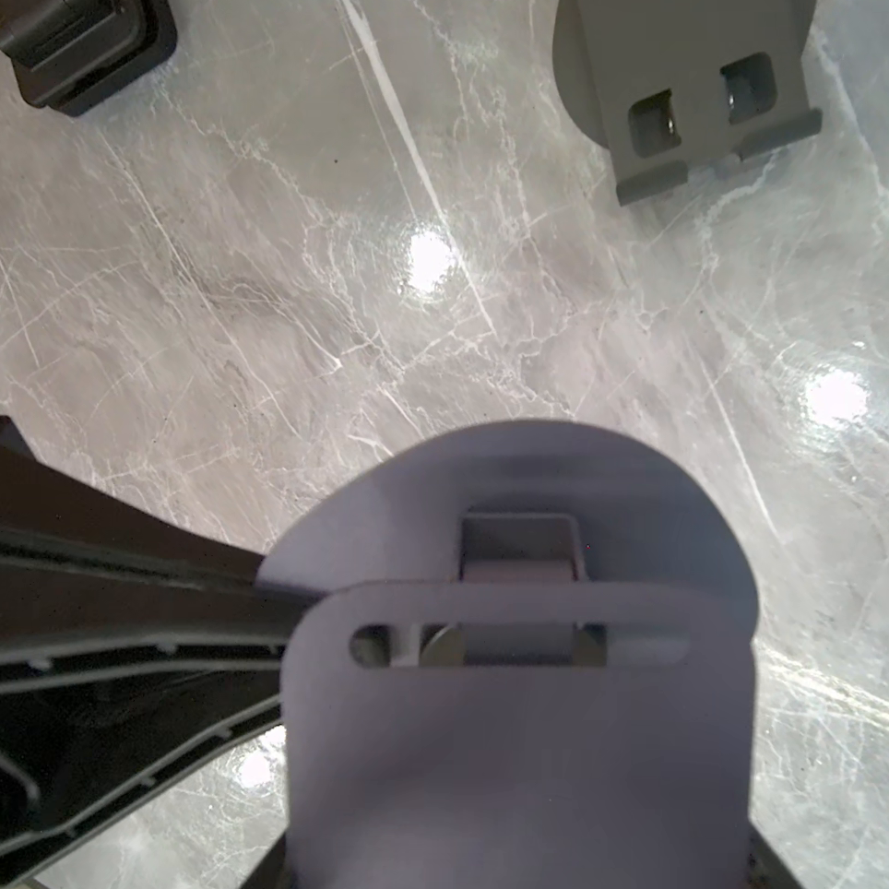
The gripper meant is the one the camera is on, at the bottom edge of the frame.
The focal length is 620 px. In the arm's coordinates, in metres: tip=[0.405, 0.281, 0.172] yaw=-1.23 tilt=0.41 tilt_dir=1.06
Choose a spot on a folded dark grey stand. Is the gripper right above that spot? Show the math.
Folded dark grey stand: pixel (692, 49)
Where the gripper would land: (526, 847)
Error right in the image ~ 0.014 m
Error up in the image ~ 0.162 m
Image right, in the arm's axes = (cos(yaw), sin(yaw)) = (cos(-1.23), sin(-1.23)) = (0.334, -0.942)
Image up, in the arm's axes = (-sin(yaw), cos(yaw)) = (0.942, 0.334)
Move = error right * image right + error up * image up = 0.014 * (0.334, -0.942) + 0.162 * (0.942, 0.334) = (0.157, 0.041) m
New position = tip + move = (0.405, 0.281) + (0.157, 0.041) = (0.562, 0.322) m
Length of the move = sqrt(0.157**2 + 0.041**2) = 0.162 m
Lined up (within 0.02 m)? 0.162 >= 0.02, so no
